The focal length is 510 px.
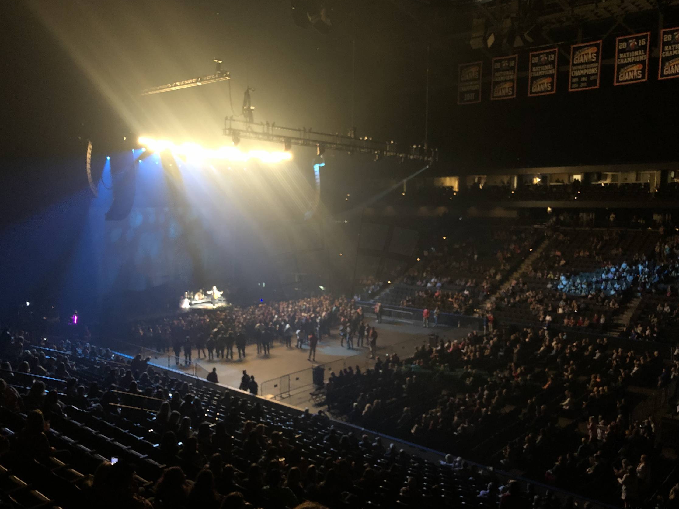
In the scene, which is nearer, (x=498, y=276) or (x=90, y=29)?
(x=90, y=29)

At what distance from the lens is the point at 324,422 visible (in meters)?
11.1

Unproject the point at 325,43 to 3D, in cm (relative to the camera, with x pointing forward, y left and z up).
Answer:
(2165, 57, 890)

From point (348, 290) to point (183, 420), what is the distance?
2729 centimetres

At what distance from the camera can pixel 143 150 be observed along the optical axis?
2275cm

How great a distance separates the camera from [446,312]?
79.8ft

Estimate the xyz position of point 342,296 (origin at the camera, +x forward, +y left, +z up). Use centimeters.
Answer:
(3066, -19, -251)

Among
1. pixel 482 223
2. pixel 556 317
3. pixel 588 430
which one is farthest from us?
pixel 482 223

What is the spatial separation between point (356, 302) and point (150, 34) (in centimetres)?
1786

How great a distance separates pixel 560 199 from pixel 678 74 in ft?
53.4

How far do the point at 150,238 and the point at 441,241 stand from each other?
58.3 feet

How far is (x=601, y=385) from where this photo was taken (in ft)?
44.5

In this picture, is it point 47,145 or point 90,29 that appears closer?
point 90,29

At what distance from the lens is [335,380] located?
1452 cm

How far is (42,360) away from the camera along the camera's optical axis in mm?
11521

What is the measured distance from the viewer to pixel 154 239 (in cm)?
2829

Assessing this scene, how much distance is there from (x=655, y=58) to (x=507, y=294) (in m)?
12.1

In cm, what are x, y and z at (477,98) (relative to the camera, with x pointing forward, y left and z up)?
(1689, -456, 514)

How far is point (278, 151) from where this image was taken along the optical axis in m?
26.3

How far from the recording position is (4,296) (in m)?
20.4

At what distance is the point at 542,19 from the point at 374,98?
38.0 feet

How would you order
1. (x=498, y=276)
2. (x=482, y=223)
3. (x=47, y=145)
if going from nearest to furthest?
(x=47, y=145) < (x=498, y=276) < (x=482, y=223)

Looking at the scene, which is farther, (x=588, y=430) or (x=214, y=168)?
(x=214, y=168)
